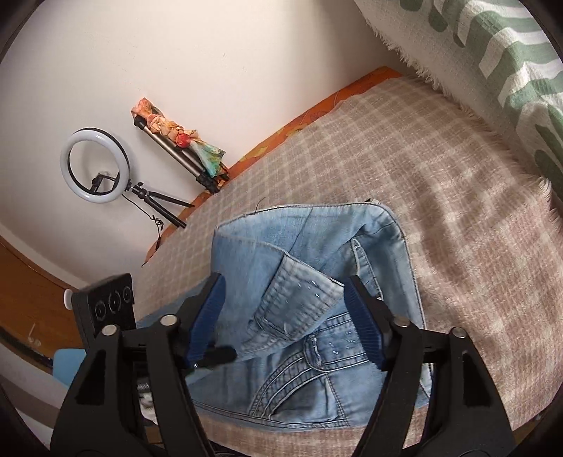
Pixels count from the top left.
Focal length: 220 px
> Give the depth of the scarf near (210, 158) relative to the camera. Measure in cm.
roughly 51.2 cm
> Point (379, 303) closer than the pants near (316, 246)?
yes
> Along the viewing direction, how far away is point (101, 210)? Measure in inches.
roughly 26.5 in
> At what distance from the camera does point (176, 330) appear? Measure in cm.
roughly 7.1 cm
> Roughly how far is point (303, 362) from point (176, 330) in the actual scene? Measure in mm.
roughly 166 mm
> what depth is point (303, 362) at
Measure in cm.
roughly 18.7 cm
